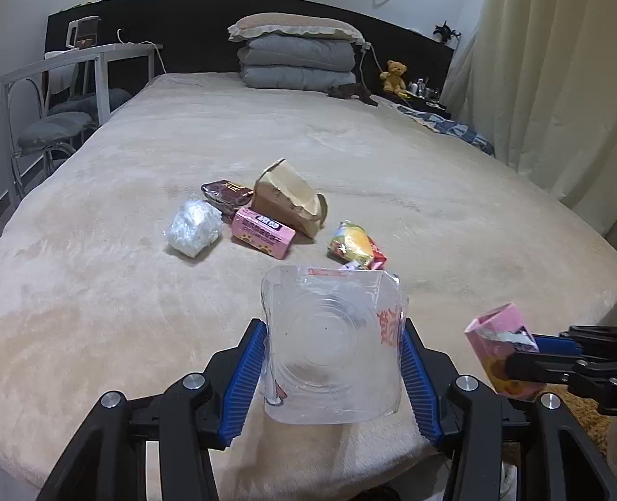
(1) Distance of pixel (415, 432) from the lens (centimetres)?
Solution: approx. 19.3 cm
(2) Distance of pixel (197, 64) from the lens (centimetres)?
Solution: approx. 148.6 cm
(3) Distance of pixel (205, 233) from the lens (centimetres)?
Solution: approx. 28.0 cm
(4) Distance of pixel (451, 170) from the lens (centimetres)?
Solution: approx. 64.5 cm
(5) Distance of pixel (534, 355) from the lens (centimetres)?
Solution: approx. 12.7 cm
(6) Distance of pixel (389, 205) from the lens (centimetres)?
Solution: approx. 43.9 cm
